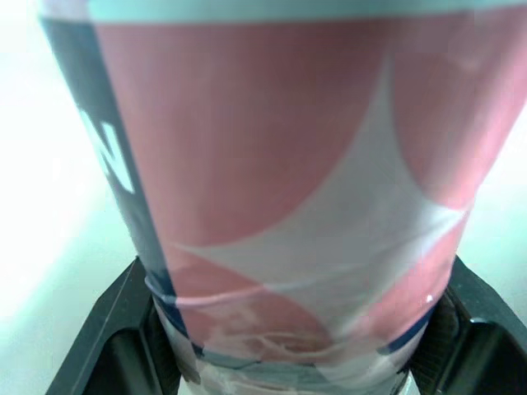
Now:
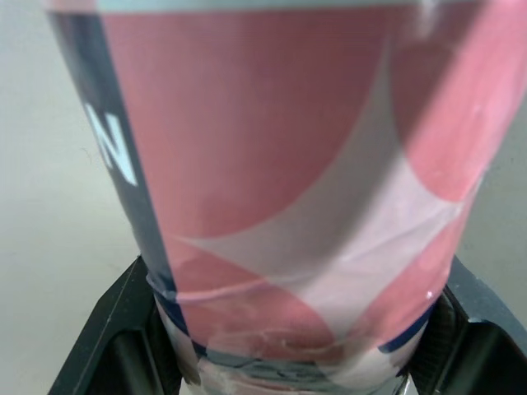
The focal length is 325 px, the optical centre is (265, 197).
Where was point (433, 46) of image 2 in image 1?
moved
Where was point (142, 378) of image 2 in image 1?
on the gripper
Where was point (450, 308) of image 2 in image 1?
on the gripper
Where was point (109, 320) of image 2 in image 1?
on the gripper
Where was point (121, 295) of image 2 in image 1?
on the gripper
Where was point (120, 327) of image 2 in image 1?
on the gripper
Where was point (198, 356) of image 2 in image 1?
on the gripper
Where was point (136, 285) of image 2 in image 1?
on the gripper
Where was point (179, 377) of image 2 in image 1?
on the gripper
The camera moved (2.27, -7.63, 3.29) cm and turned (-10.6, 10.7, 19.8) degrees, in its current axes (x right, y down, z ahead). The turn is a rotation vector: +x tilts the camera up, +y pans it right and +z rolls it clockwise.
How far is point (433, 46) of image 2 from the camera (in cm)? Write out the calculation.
Same point in image 1: it moved, so can't triangulate
Estimated depth ≈ 4.3 cm
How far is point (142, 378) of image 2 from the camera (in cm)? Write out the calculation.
Same point in image 1: it moves with the camera, so can't triangulate
Estimated depth ≈ 6.5 cm
